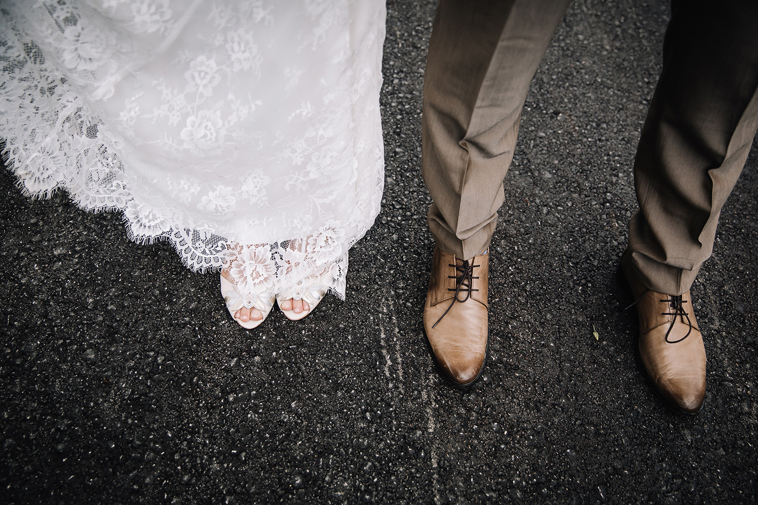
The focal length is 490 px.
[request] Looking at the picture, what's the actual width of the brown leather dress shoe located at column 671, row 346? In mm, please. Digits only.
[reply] 101
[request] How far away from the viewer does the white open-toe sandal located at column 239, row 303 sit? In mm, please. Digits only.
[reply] 770
